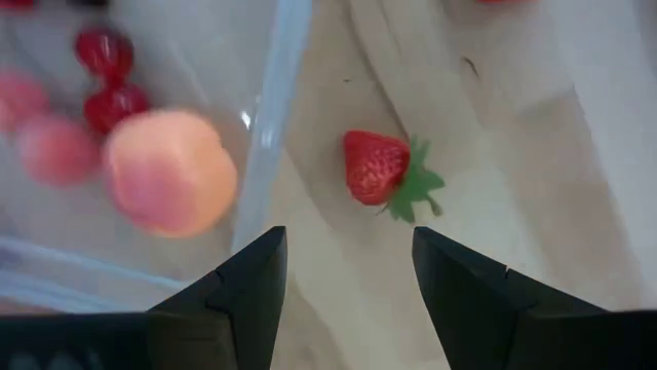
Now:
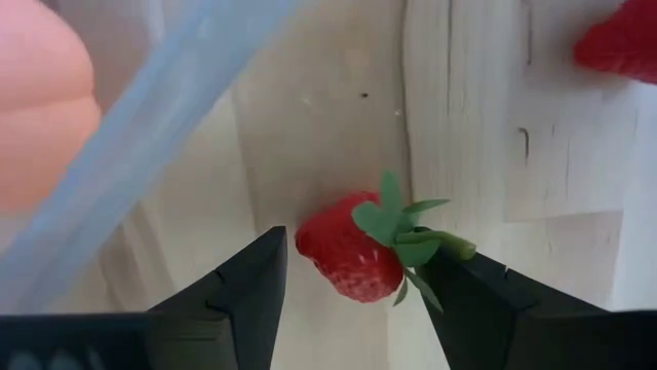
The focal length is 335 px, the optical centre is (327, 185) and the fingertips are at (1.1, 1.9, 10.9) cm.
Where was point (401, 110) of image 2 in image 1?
[375, 80]
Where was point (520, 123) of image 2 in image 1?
[462, 53]
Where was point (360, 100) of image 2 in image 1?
[345, 83]
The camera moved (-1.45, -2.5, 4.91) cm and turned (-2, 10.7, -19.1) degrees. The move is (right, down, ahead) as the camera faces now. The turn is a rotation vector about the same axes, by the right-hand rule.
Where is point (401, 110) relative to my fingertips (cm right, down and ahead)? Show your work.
Same point in image 1: (375, 80)
Lens distortion: small
With the camera's turn undone = (375, 80) rotated by (2, -10.7, 19.1) degrees = (347, 80)
Disparity in x = 347 - 401 = -54 px
Pixels from centre = 347 - 327 = 20 px
Depth = (focal length * move right - pixels from centre * move ahead) / disparity = (335 * (-1.45) - 20 * 4.91) / (-54) = (-485.75 - 98.2) / (-54) = -583.95 / (-54) = 10.8 cm
Right of the camera = (x - centre x) * depth / focal length = (401 - 327) * 10.8 / 335 = 2.4 cm
Down from the camera = (y - centre y) * depth / focal length = (110 - 185) * 10.8 / 335 = -2.4 cm
Offset = (right, down, depth) - fingertips = (2.4, -2.4, 10.8) - (1.1, 1.9, 10.9) = (1.3, -4.3, -0.1) cm
Between the fingers? no
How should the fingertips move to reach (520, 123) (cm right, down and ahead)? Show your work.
Same point in image 1: (462, 53)
Lens distortion: small
With the camera's turn undone = (462, 53) rotated by (2, -10.7, 19.1) degrees = (431, 88)
Disparity in x = 431 - 520 = -89 px
Pixels from centre = 431 - 327 = 104 px
Depth = (focal length * move right - pixels from centre * move ahead) / disparity = (335 * (-1.45) - 104 * 4.91) / (-89) = (-485.75 - 510.64) / (-89) = -996.39 / (-89) = 11.2 cm
Right of the camera = (x - centre x) * depth / focal length = (520 - 327) * 11.2 / 335 = 6.5 cm
Down from the camera = (y - centre y) * depth / focal length = (123 - 185) * 11.2 / 335 = -2.1 cm
Offset = (right, down, depth) - fingertips = (6.5, -2.1, 11.2) - (1.1, 1.9, 10.9) = (5.4, -4.0, 0.3) cm
Between the fingers? no
